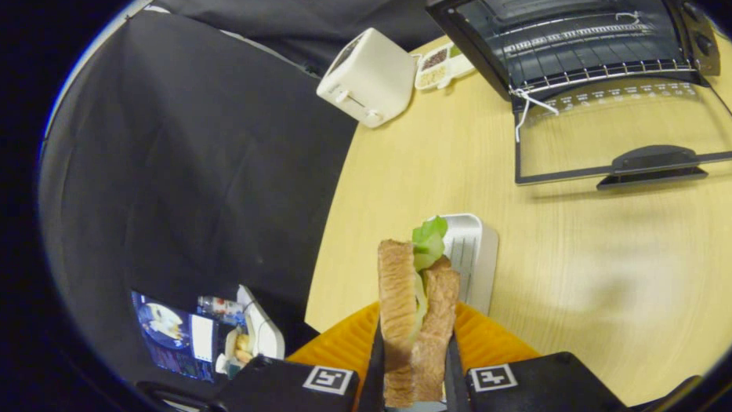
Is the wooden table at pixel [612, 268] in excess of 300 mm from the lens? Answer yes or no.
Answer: No
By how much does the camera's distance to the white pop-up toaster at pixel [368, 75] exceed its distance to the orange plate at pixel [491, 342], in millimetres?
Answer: 294
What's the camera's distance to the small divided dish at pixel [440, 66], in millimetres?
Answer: 409
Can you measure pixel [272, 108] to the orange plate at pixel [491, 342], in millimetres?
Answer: 888
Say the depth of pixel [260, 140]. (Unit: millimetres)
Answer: 796
